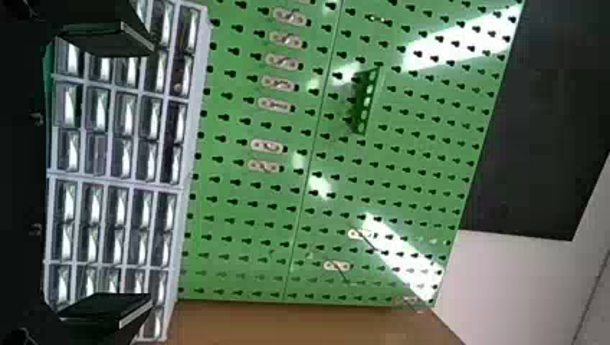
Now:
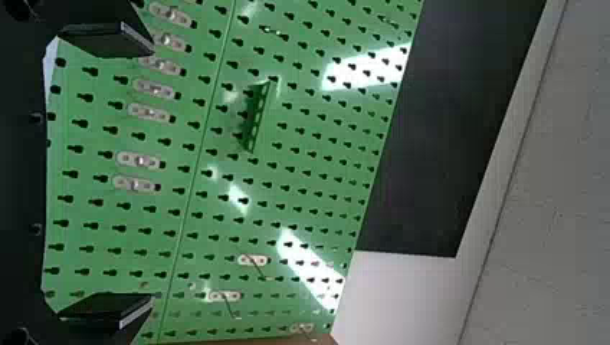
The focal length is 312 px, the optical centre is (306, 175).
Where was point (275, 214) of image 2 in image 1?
[381, 192]
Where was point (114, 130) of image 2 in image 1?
[248, 121]
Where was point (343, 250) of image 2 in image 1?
[446, 228]
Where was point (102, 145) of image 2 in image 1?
[239, 135]
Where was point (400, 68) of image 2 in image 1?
[508, 39]
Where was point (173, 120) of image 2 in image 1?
[293, 109]
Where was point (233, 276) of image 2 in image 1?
[344, 248]
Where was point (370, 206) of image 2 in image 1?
[475, 183]
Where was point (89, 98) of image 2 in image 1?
[230, 96]
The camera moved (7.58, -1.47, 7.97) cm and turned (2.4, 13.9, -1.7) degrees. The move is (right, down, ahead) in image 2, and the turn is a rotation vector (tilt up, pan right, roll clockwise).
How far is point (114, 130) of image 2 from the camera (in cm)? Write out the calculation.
Same point in image 1: (248, 121)
Lens distortion: small
Without the rotation = (248, 121) rotated by (-2.4, -13.9, 1.7) degrees = (167, 128)
Shift in x = 167 − 114 = 53 px
Pixels from centre = 167 − 306 = -139 px
Depth = (focal length × move right − pixels from centre × move ahead) ÷ shift = (312 × 7.58 − (-139) × 7.97) ÷ 53 = (2364.96 − (-1107.83)) ÷ 53 = 3472.79 ÷ 53 = 65.5 cm
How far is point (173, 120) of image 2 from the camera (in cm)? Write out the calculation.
Same point in image 1: (293, 109)
Lens distortion: small
Without the rotation = (293, 109) rotated by (-2.4, -13.9, 1.7) degrees = (217, 119)
Shift in x = 217 − 173 = 44 px
Pixels from centre = 217 − 306 = -89 px
Depth = (focal length × move right − pixels from centre × move ahead) ÷ shift = (312 × 7.58 − (-89) × 7.97) ÷ 44 = (2364.96 − (-709.33)) ÷ 44 = 3074.29 ÷ 44 = 69.9 cm
